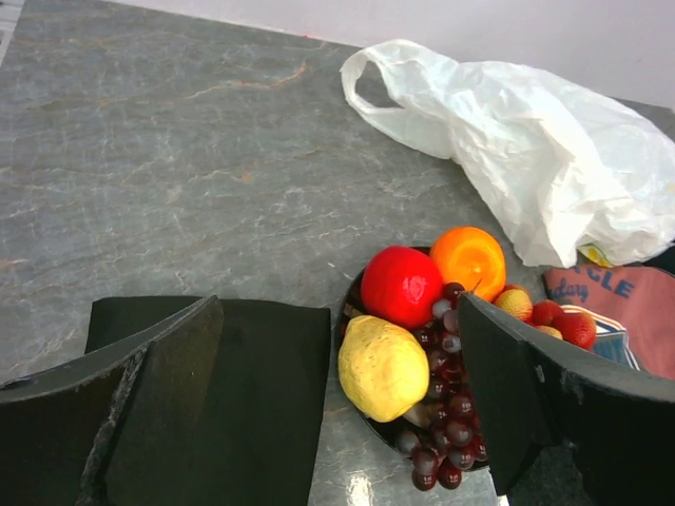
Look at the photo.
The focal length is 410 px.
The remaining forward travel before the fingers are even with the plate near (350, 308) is 0.134 m.
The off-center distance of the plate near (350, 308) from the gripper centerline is 0.009 m right.
